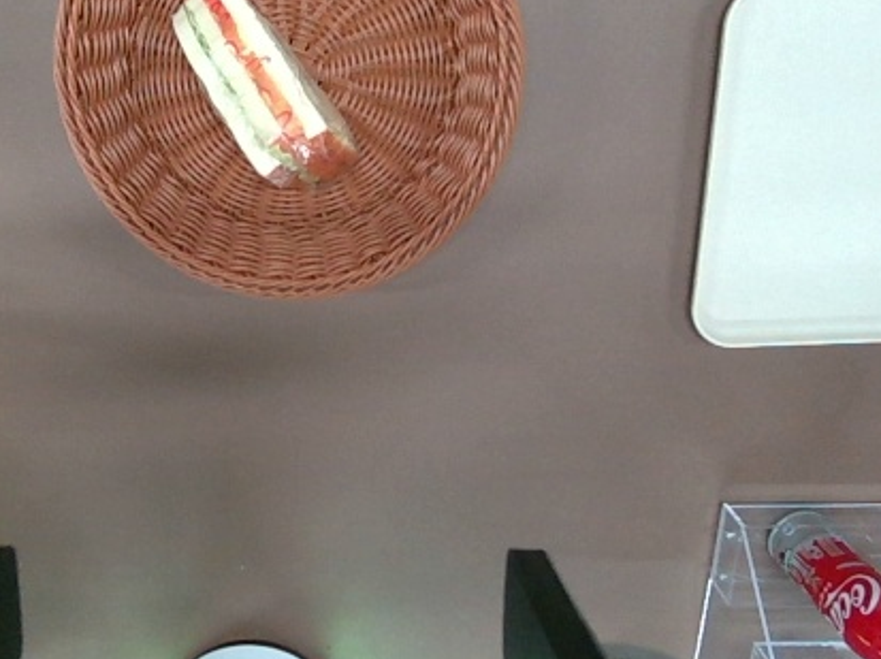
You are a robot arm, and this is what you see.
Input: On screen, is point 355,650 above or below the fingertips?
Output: below
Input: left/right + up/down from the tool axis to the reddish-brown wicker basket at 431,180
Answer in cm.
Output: 8.4 cm to the right and 6.4 cm up
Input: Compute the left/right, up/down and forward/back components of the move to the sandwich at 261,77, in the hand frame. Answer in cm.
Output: 2.5 cm to the left, 12.4 cm up and 33.9 cm forward
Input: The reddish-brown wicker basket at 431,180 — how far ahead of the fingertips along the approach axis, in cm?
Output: 41.6 cm
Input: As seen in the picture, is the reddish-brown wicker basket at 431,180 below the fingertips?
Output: no
